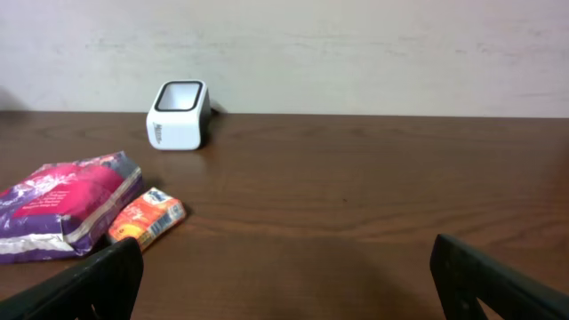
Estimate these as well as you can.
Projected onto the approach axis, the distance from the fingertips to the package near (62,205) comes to 14.6 centimeters.
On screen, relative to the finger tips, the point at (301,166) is higher.
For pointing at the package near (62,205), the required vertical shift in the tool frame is down.
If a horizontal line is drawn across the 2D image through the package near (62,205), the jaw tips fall below it.
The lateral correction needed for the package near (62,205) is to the left.
